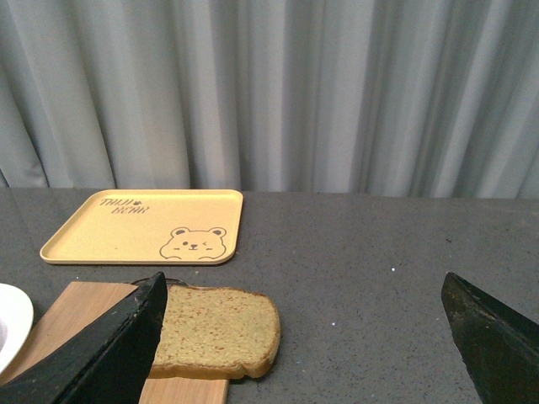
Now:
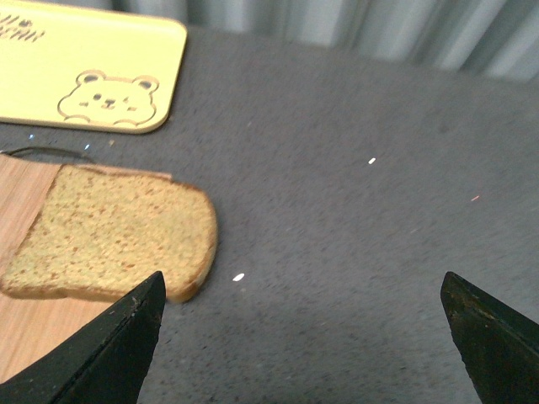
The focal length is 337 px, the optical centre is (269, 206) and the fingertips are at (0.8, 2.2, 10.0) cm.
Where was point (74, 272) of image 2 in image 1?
[183, 354]
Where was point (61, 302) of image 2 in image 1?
[172, 380]
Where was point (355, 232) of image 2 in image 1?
[388, 323]
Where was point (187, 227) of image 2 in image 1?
[258, 321]
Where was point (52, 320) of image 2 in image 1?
[167, 392]
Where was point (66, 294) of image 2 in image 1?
[178, 370]
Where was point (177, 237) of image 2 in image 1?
[252, 328]
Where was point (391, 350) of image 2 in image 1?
out of view
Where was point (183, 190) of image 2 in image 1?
[253, 296]
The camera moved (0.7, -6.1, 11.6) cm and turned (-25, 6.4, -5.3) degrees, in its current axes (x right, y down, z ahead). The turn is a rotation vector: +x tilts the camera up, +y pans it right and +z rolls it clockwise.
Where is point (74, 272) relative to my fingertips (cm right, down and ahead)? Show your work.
In image 1: (183, 354)
Lens distortion: small
Corrected for the turn = (183, 354) rotated by (25, -6.4, 5.3) degrees = (144, 191)
Shift in y = 191 - 272 = -81 px
Pixels from centre = 191 - 206 = -15 px
Depth = (focal length * move down - pixels from centre * move ahead) / shift = (337 * (-6.1) - (-15) * 11.6) / (-81) = (-2055.7 - (-174)) / (-81) = -1881.7 / (-81) = 23.2 cm
Right of the camera ≈ -13.6 cm
Down from the camera ≈ 4.6 cm
From the fingertips = (right, down, depth) - fingertips = (-13.6, 4.6, 23.2) - (0.8, 2.2, 10.0) = (-14.4, 2.4, 13.2) cm
If I closed now, would that point be between the fingertips? no
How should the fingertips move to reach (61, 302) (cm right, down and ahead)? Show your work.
In image 1: (172, 380)
Lens distortion: small
Corrected for the turn = (172, 380) rotated by (25, -6.4, 5.3) degrees = (134, 213)
Shift in y = 213 - 302 = -89 px
Pixels from centre = 213 - 206 = 7 px
Depth = (focal length * move down - pixels from centre * move ahead) / shift = (337 * (-6.1) - 7 * 11.6) / (-89) = (-2055.7 - 81.2) / (-89) = -2136.9 / (-89) = 24.0 cm
Right of the camera ≈ -15.1 cm
Down from the camera ≈ 7.0 cm
From the fingertips = (right, down, depth) - fingertips = (-15.1, 7.0, 24.0) - (0.8, 2.2, 10.0) = (-15.9, 4.8, 14.0) cm
If I closed now, would that point be between the fingertips? no
